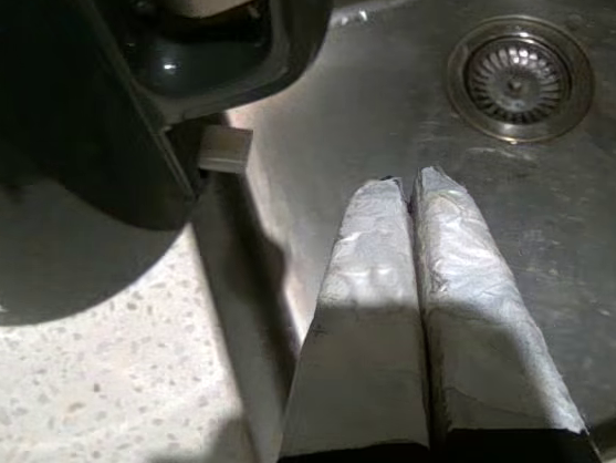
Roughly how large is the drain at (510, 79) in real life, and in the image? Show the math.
Actual size: about 11.5 cm
Opposite edges: (448, 79), (592, 79)
Size in pixels = 592 - 448 = 144 px
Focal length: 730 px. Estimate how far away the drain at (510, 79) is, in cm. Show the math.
Depth = focal length * actual size / size in pixels = 730 * 11.5 / 144 = 58.3 cm
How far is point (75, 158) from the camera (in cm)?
20.3
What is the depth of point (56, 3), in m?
0.165
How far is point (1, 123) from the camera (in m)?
0.178
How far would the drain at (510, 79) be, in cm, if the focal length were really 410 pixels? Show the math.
Depth = focal length * actual size / size in pixels = 410 * 11.5 / 144 = 32.7 cm
